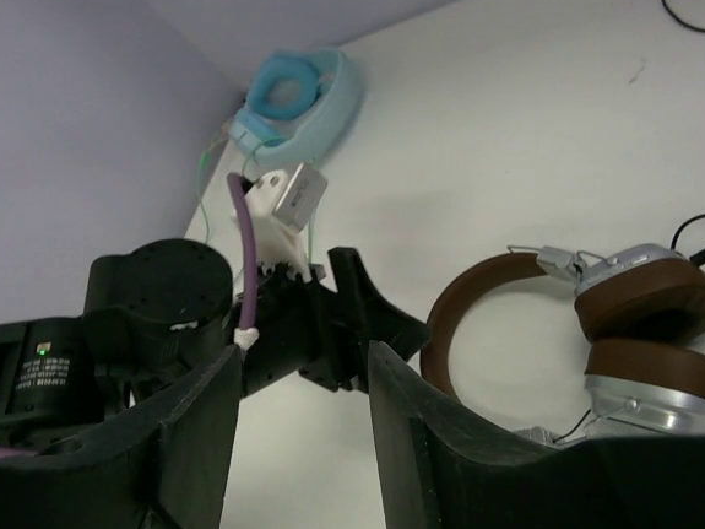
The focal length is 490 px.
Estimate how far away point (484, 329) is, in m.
0.40
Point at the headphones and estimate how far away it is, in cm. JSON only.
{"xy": [316, 134], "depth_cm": 61.4}
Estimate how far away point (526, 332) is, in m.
0.38
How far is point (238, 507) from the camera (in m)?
0.50
